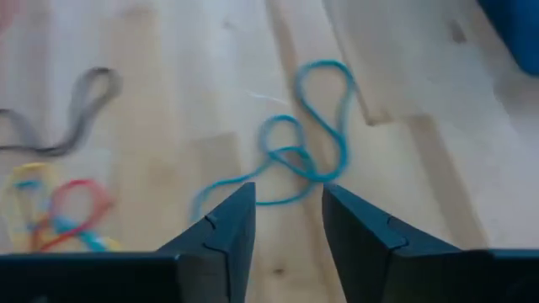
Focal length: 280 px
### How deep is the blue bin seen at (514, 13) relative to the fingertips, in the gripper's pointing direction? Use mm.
Something like 100 mm.

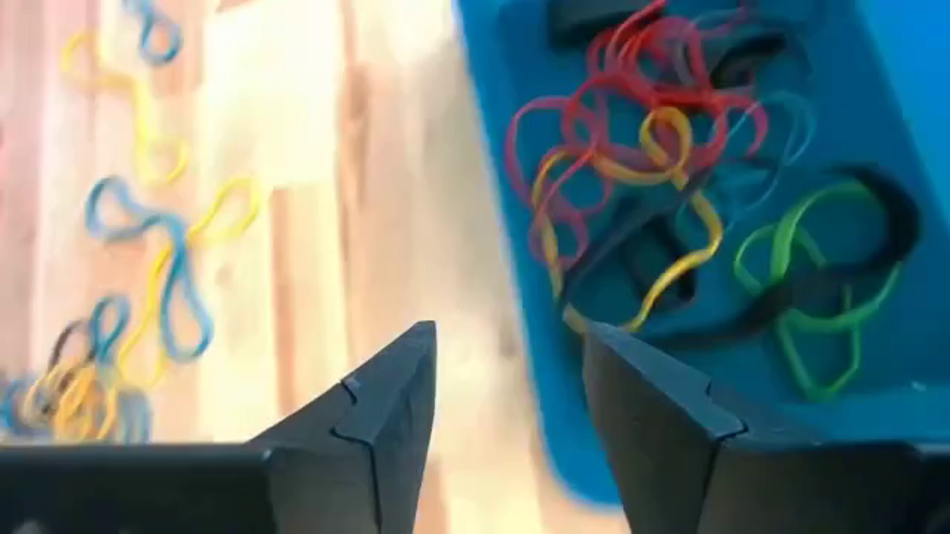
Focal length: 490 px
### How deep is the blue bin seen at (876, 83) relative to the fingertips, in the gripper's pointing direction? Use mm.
Something like 131 mm.

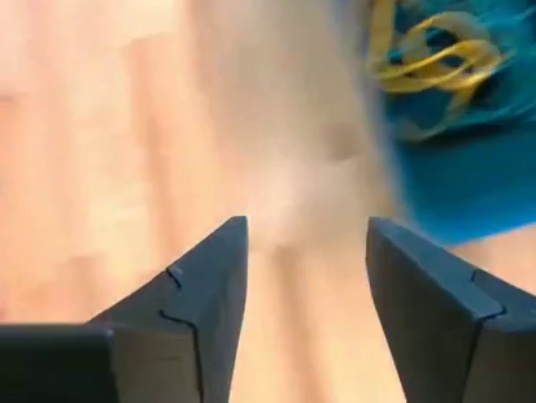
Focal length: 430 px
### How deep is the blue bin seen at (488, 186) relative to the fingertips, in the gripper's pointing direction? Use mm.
Something like 122 mm.

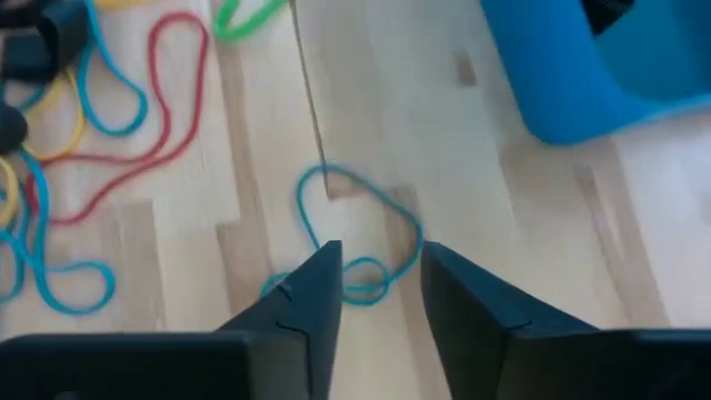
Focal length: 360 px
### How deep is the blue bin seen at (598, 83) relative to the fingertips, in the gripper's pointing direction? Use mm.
Something like 36 mm.

